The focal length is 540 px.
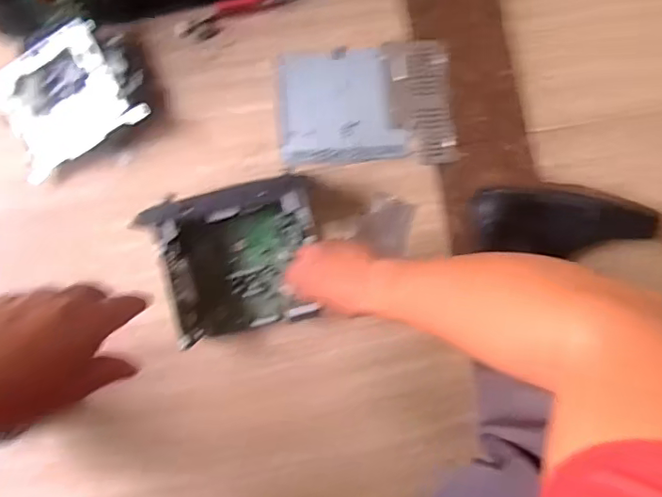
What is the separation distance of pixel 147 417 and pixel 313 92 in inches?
19.02

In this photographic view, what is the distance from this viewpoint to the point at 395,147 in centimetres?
75.2

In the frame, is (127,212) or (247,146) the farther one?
(247,146)

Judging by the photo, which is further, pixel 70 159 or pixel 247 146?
pixel 247 146

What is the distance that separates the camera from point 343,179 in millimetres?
733

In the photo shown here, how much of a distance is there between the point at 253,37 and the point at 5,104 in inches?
13.17

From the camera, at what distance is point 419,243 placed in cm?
75.2

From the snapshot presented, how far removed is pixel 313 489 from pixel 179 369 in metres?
0.24

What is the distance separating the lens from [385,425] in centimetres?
73.8

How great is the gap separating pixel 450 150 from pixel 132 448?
0.57 metres

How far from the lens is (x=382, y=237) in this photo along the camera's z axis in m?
0.75

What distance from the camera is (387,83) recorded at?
0.76 metres

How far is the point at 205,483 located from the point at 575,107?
718 millimetres

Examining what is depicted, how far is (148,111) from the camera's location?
26.73 inches

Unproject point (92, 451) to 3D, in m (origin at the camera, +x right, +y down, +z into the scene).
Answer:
(-0.282, 0.240, 0.641)

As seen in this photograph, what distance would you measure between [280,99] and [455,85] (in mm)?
250

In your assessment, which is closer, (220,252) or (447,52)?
(220,252)

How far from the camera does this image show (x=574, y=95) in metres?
0.77

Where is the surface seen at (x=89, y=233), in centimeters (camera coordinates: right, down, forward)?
(-29.4, -1.8, 66.2)

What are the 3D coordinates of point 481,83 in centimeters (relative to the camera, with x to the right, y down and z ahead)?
(21.4, -23.4, 76.7)

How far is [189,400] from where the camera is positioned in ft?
2.26
